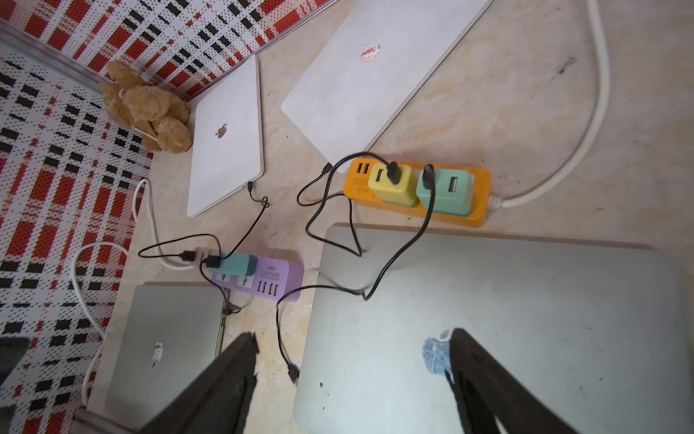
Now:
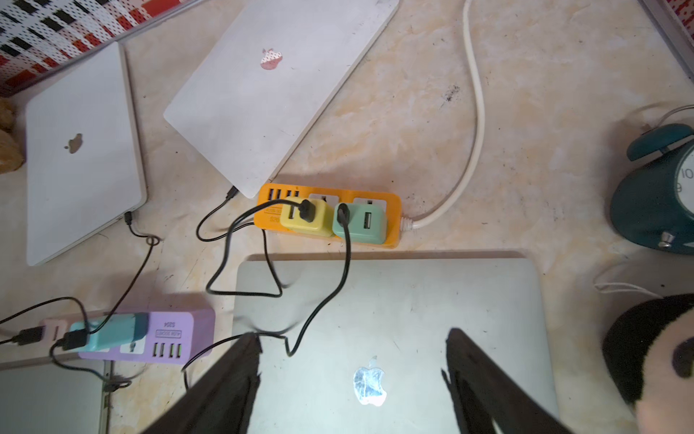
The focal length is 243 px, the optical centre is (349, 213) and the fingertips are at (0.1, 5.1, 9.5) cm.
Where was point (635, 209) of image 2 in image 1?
out of view
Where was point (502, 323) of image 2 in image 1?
[617, 322]
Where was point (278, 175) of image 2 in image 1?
[367, 154]
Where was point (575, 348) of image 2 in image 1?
out of view
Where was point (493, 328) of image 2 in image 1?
[602, 327]
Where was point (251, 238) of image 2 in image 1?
[339, 208]
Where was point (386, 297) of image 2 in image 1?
[466, 273]
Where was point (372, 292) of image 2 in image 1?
[451, 266]
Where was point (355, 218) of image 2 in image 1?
[440, 181]
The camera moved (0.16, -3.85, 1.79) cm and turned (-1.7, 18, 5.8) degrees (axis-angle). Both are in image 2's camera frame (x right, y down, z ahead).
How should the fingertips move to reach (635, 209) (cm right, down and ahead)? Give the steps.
In image 1: out of view, so can't triangulate
Depth by eye ≈ 19.6 cm
Right of the camera = (x - centre x) · depth / focal length = (635 - 349) · 19.6 / 243 = 23.1 cm
Down from the camera = (y - centre y) · depth / focal length = (209 - 213) · 19.6 / 243 = -0.3 cm
Offset = (right, down, depth) - fingertips = (23.1, -0.3, 19.6) - (0.1, 5.1, 9.5) = (23.0, -5.4, 10.1) cm
Would the fingertips close on that exact spot? no
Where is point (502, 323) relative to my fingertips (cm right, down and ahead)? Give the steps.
In image 1: (617, 322)
Lens distortion: small
With the camera's turn undone = (617, 322) rotated by (1.7, -18, -5.8) degrees = (493, 272)
Shift in y = 272 - 323 = -51 px
Pixels from centre = 272 - 213 = 59 px
Depth = (focal length · move down - pixels from centre · move ahead) / shift = (243 · (-3.85) - 59 · 1.79) / (-51) = (-935.55 - 105.61) / (-51) = -1041.16 / (-51) = 20.4 cm
Right of the camera ≈ 12.9 cm
Down from the camera ≈ 8.6 cm
Offset = (right, down, depth) - fingertips = (12.9, 8.6, 20.4) - (0.1, 5.1, 9.5) = (12.8, 3.5, 10.9) cm
Would the fingertips close on that exact spot? no
